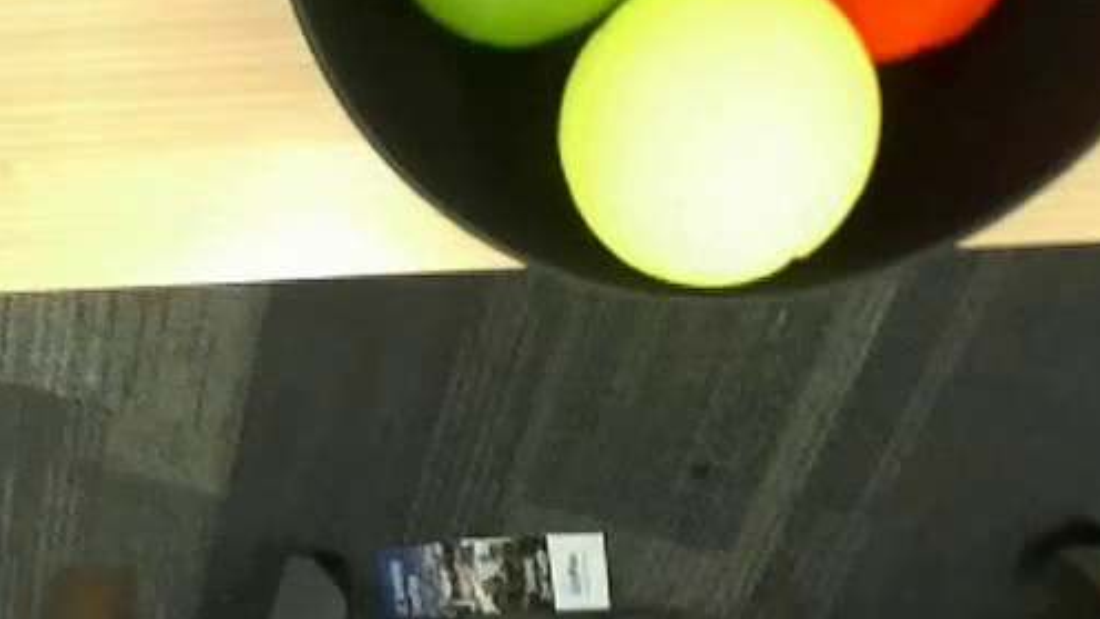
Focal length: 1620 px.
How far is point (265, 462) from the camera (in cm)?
146.1
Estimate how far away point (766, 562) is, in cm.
145.4
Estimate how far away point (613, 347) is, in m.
1.349
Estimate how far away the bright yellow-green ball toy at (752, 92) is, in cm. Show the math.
Actual size ≈ 5.9 cm
Endpoints: (603, 242), (835, 10)
Size in the image = √((835 − 603)² + (242 − 10)²) = 328 px
Distance = focal length × actual size ÷ size in the image = 1620 × 5.9 ÷ 328 = 29.1 cm
